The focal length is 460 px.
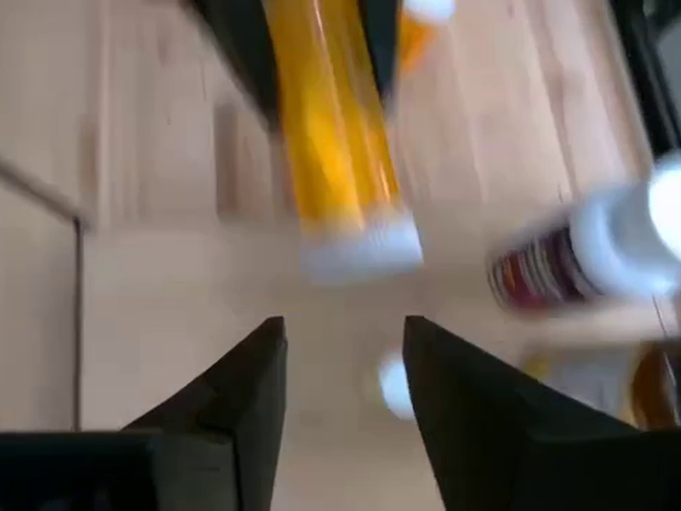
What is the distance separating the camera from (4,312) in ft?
0.945

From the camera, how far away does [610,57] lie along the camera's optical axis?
1.479 feet

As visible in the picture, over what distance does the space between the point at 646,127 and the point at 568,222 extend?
267mm

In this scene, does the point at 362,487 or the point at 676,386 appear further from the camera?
the point at 362,487

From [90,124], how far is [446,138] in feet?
0.924

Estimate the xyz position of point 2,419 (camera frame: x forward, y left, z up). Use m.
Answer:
(0.274, 0.215, -0.104)

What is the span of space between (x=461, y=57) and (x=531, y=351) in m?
0.260

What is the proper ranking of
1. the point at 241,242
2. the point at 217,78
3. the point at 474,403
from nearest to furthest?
the point at 474,403, the point at 241,242, the point at 217,78

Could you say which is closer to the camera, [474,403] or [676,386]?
[474,403]

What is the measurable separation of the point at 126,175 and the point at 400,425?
0.842ft

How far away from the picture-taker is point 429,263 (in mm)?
317

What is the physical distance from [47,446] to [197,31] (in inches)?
15.70

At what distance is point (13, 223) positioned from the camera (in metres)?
0.302

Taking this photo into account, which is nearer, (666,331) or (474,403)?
(474,403)

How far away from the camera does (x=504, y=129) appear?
40.5 cm

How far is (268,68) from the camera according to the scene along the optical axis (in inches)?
5.13

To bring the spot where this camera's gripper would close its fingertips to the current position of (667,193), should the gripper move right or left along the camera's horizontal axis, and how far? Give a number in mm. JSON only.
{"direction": "right", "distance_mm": 139}

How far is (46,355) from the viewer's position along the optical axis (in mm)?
288

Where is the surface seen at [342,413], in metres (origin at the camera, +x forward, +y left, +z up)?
(0.278, -0.001, -0.096)

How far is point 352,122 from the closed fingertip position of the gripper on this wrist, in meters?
0.058

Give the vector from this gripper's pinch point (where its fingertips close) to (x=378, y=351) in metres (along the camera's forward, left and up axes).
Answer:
(0.184, -0.021, -0.042)

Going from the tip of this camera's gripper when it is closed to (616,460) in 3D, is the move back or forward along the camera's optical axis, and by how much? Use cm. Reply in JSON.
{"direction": "back", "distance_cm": 6.5}

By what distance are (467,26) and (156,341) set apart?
14.90 inches

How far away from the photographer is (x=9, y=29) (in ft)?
1.090

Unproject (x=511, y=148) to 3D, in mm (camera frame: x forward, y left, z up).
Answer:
(402, -145, 91)

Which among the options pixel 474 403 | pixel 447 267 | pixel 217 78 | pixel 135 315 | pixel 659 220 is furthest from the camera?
pixel 217 78

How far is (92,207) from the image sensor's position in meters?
0.315
